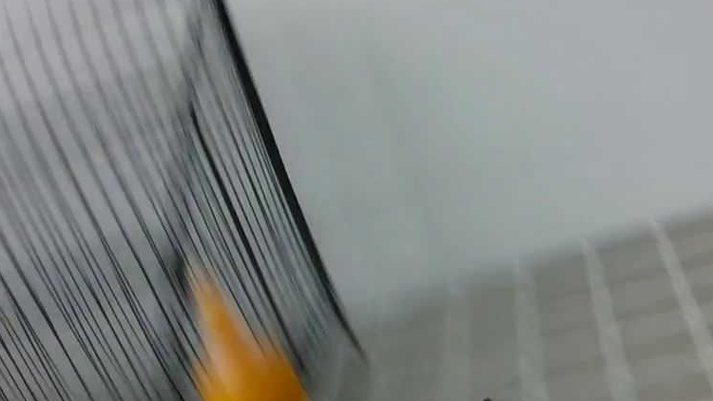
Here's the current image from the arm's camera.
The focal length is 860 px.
Question: is the camera less than 400mm away from the spot at (544, 45)
Answer: No

Question: What margin of depth does the spot at (20, 133) have over the spot at (669, 367) in millimetres? Leave out the unit.
Answer: 119

Question: From the camera, how far is the spot at (575, 14) in millimetres? Leave out the unit.
Answer: 533

Question: Distance of the spot at (2, 151) from the lens in millimetres? Leave out the unit.
Answer: 584

Question: How far off is the spot at (51, 82) from whoever took this picture in millimetres? Leave out the unit.
Answer: 568

Question: What's the distance from my viewpoint to the spot at (283, 291) in millimetres? Leave out the unit.
Answer: 582

